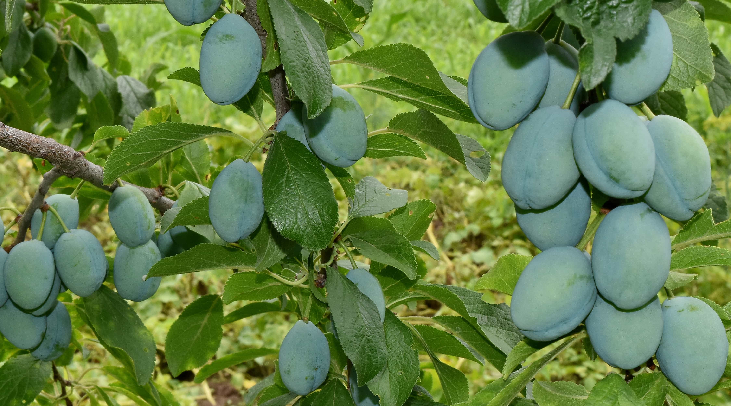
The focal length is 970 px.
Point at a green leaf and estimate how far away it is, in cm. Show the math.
Pixel: (153, 146)
Endpoints: (105, 166), (227, 130)
Apparent size = √((227 - 105)² + (166 - 130)²) = 127 px
Real size ≈ 7.0 cm
Depth = focal length · real size / apparent size = 970 · 7.0 / 127 = 53.5 cm
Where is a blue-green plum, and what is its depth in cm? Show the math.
Pixel: (631, 255)
Endpoints: (625, 309), (637, 203)
Apparent size = √((637 - 625)² + (309 - 203)²) = 107 px
Real size ≈ 4.7 cm
Depth = focal length · real size / apparent size = 970 · 4.7 / 107 = 42.6 cm
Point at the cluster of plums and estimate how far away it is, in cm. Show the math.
Pixel: (617, 173)
Endpoints: (485, 3), (687, 392)
Apparent size = √((687 - 485)² + (392 - 3)²) = 438 px
Real size ≈ 19.6 cm
Depth = focal length · real size / apparent size = 970 · 19.6 / 438 = 43.4 cm
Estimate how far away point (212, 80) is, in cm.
49.1
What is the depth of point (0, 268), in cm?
67.0
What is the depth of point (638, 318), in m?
0.442
